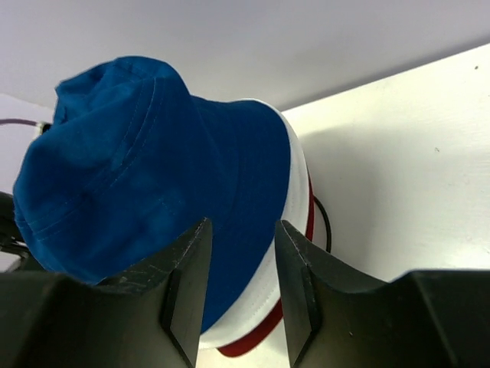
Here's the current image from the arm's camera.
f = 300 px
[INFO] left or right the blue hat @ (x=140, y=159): left
